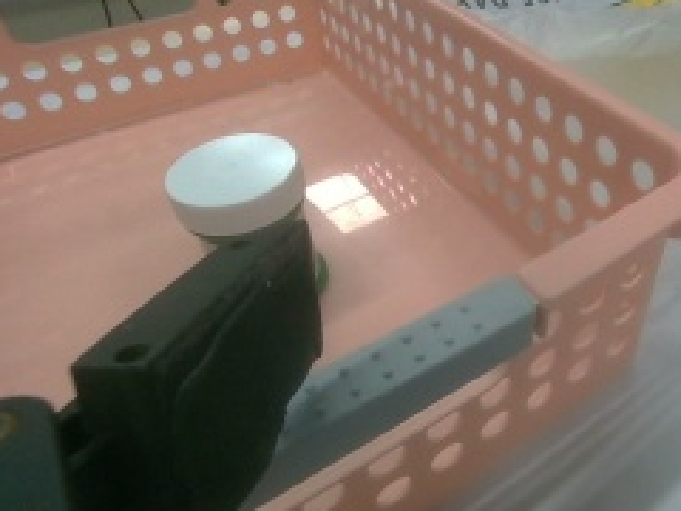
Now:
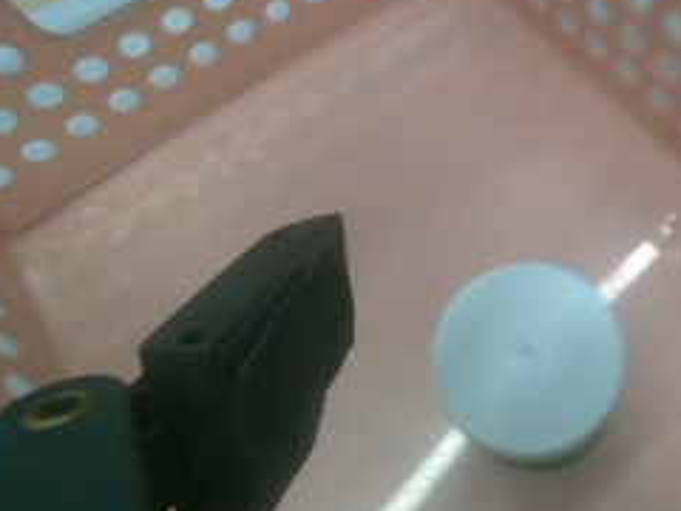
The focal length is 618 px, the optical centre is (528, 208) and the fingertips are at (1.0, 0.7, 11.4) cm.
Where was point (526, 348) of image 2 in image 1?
[232, 163]
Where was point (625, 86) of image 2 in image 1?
[417, 131]
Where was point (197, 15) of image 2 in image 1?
[122, 55]
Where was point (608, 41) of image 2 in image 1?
[407, 100]
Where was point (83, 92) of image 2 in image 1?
[23, 86]
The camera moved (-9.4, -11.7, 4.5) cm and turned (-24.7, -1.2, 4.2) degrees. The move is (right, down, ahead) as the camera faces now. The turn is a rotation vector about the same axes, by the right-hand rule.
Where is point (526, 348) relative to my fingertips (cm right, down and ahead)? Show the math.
In image 1: (232, 163)
Lens distortion: small
Without the rotation = (232, 163) rotated by (24.7, 1.2, -4.2) degrees = (198, -104)
Shift in y = -104 − 348 = -452 px
Pixels from centre = -104 − 208 = -312 px
Depth = (focal length × move down − pixels from centre × move ahead) ÷ shift = (618 × (-11.7) − (-312) × 4.5) ÷ (-452) = (-7230.6 − (-1404)) ÷ (-452) = -5826.6 ÷ (-452) = 12.9 cm
Right of the camera = (x − centre x) × depth ÷ focal length = (526 − 528) × 12.9 ÷ 618 = 0.0 cm
Down from the camera = (y − centre y) × depth ÷ focal length = (348 − 208) × 12.9 ÷ 618 = 2.9 cm
Offset = (right, down, depth) − fingertips = (0.0, 2.9, 12.9) − (1.0, 0.7, 11.4) = (-1.0, 2.2, 1.5) cm
If I closed now, would that point be between the fingertips? no
